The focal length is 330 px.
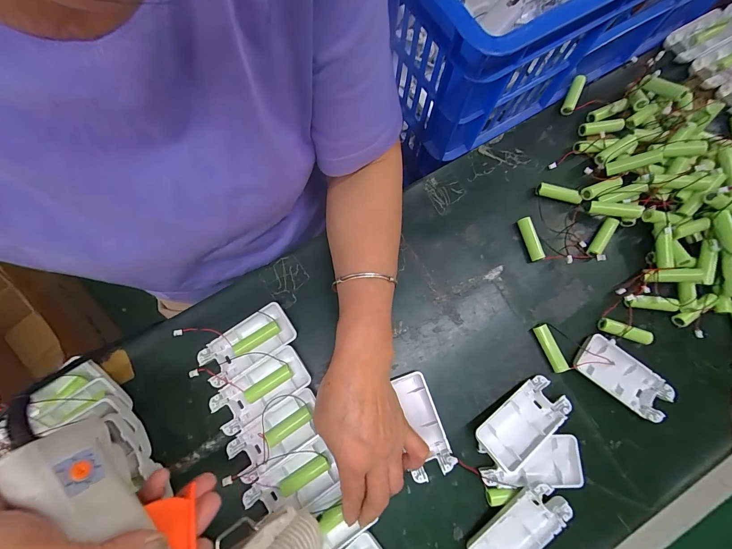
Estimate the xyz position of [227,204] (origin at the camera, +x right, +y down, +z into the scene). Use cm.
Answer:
(-10.6, -5.3, 25.1)

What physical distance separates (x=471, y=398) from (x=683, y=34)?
1.795ft

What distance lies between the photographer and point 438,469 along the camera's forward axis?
1.047 feet

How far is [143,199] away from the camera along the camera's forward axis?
21.6cm

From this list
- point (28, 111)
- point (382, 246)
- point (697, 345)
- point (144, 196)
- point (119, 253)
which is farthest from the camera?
point (697, 345)

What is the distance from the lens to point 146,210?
8.74 inches

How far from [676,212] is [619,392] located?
21.3 centimetres

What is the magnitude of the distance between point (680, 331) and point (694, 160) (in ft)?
0.631

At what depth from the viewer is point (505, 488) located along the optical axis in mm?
305

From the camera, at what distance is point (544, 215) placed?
377 mm

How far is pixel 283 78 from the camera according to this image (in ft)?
0.693

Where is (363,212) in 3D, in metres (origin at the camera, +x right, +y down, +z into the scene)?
(-0.002, -0.057, 0.301)

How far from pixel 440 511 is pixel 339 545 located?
9.8 cm

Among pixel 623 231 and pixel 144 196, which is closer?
pixel 144 196

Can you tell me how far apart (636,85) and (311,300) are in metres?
0.462

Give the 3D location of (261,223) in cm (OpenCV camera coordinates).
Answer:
(-9.5, -4.7, 29.8)

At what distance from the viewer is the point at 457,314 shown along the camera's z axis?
0.355 metres

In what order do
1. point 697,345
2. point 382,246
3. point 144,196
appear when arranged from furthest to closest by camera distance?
point 697,345, point 382,246, point 144,196

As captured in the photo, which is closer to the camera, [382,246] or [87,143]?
[87,143]

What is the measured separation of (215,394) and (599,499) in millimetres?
385

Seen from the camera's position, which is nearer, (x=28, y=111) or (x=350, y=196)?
(x=28, y=111)

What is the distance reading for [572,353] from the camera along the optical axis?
339 millimetres

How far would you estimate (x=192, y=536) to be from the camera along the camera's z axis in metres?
0.203
